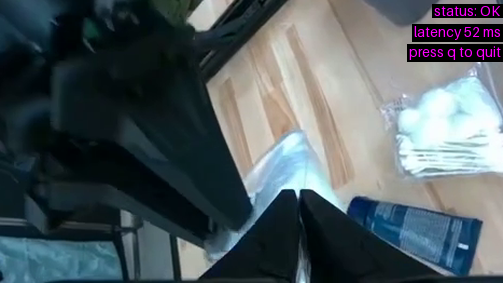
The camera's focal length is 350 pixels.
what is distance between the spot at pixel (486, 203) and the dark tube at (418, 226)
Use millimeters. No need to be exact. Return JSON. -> {"answer_mm": 53}
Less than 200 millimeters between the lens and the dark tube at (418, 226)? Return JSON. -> {"answer": false}
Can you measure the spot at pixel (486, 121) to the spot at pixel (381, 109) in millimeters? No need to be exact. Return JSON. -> {"answer_mm": 104}
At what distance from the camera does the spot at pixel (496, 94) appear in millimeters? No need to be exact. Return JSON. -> {"answer_mm": 261}
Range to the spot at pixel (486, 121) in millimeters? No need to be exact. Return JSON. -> {"answer_mm": 251}
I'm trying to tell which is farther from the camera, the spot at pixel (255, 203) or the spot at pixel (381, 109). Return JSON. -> {"answer": "spot at pixel (381, 109)"}
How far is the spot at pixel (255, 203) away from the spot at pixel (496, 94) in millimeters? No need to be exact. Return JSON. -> {"answer_mm": 231}
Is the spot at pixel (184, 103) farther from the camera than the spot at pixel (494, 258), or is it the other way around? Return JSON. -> {"answer": "spot at pixel (494, 258)"}
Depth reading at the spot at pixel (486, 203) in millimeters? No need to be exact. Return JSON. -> {"answer_mm": 256}
